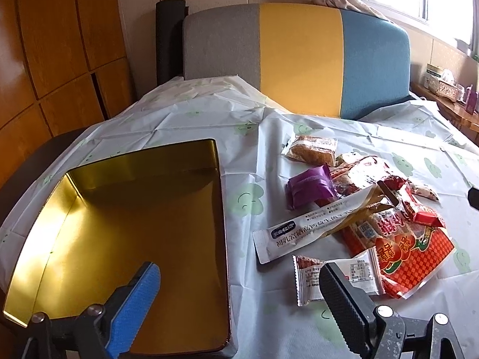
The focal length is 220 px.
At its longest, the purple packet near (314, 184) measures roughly 0.061 meters.
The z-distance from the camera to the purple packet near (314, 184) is 0.257 meters.
